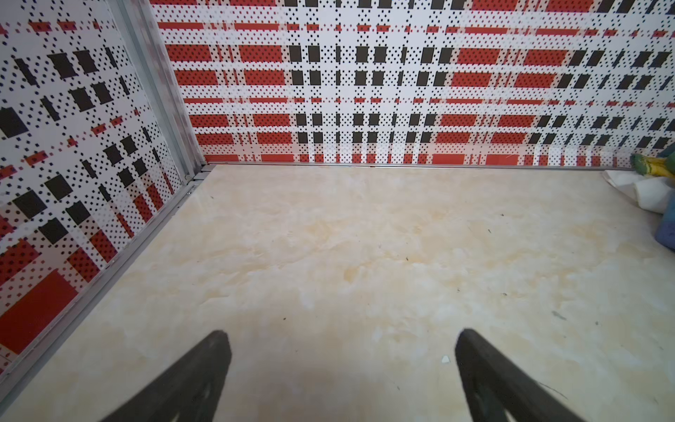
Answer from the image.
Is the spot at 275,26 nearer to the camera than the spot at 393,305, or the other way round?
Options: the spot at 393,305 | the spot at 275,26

the spot at 393,305

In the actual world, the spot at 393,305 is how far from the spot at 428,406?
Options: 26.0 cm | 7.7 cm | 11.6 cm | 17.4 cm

7.7 cm

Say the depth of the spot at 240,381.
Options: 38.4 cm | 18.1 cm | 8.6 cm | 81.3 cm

18.1 cm

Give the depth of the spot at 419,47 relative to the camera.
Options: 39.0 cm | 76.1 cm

39.0 cm

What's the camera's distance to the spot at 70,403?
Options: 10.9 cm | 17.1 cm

17.1 cm

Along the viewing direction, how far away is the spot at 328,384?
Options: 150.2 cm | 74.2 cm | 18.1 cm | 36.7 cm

18.1 cm

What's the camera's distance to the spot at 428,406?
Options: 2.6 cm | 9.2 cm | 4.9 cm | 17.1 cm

17.1 cm

